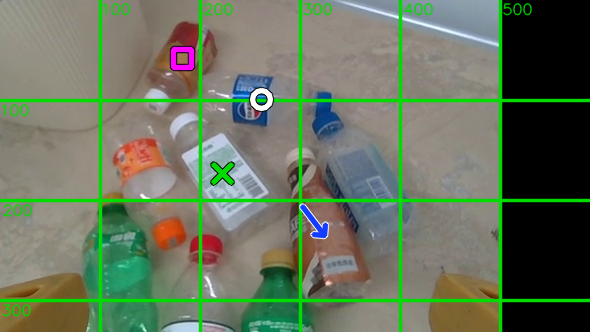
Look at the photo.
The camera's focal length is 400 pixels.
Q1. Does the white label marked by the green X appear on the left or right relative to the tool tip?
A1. left

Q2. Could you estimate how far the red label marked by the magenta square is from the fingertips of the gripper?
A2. 0.443 metres

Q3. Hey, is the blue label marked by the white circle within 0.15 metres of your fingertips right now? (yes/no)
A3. no

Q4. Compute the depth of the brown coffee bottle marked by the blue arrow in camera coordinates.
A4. 0.348 metres

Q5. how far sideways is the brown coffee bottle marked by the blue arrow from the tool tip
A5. 0.057 metres right

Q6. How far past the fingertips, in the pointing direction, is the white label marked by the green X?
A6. 0.291 metres

